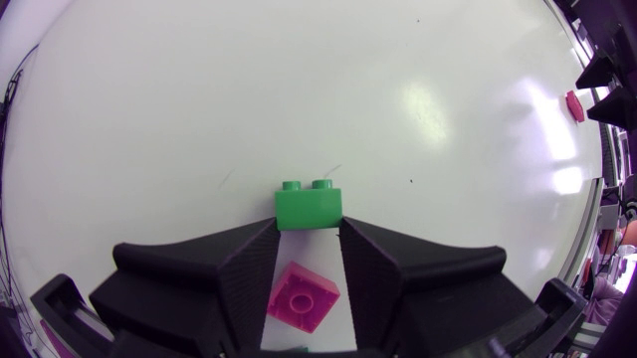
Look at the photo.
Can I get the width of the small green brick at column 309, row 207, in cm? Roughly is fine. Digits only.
2
